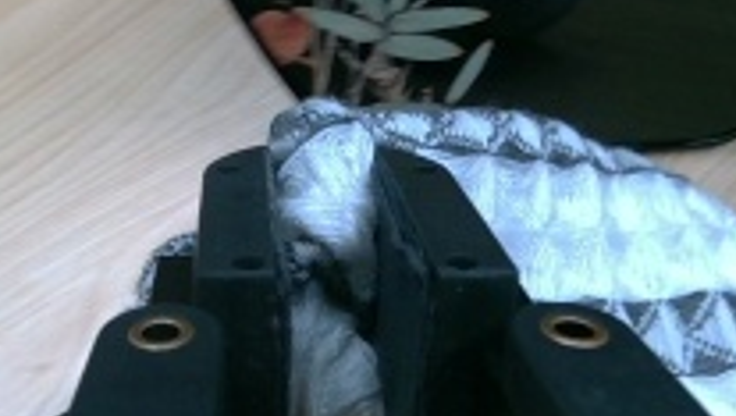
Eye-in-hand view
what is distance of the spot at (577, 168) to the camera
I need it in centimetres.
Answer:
About 11.1 centimetres
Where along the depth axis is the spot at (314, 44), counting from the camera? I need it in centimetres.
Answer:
About 18.3 centimetres
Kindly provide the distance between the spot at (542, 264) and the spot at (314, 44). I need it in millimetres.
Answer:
About 97 millimetres
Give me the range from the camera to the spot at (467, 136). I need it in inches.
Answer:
About 4.4 inches
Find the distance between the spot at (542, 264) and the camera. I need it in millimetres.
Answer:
About 105 millimetres
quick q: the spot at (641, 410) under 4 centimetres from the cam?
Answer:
No
